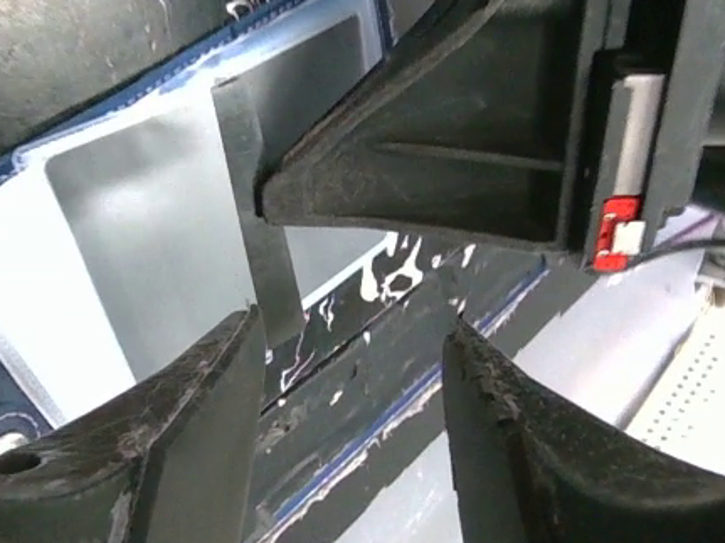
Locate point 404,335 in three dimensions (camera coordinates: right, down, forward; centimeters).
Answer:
(1.9, 2.9, 34.0)

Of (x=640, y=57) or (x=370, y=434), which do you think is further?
(x=370, y=434)

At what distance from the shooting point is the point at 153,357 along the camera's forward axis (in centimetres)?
20.3

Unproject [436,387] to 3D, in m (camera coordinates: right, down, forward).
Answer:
(0.038, 0.060, 0.383)

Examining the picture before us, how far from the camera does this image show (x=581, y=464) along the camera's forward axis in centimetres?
7.0

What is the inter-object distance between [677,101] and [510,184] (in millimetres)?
49

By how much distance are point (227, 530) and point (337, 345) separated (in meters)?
0.19

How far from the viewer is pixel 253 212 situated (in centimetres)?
20.6

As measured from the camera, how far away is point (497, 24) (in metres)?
0.17

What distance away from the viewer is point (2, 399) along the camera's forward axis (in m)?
0.17

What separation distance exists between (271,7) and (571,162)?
3.46 inches

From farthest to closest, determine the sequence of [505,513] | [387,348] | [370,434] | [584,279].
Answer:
[584,279]
[370,434]
[387,348]
[505,513]

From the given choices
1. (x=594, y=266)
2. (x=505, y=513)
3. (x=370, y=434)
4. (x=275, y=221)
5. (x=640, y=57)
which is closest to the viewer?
(x=505, y=513)

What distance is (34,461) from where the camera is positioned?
0.07m

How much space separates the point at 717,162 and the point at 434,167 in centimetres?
33.4

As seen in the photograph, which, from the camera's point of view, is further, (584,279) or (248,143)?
(584,279)

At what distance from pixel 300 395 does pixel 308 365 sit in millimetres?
14

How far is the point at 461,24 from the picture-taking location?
161mm

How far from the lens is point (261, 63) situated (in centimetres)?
18.6

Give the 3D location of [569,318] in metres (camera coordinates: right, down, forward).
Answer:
(0.146, 0.033, 0.516)

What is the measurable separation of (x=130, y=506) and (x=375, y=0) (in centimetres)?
18.4

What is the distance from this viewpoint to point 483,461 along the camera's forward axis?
0.09 meters
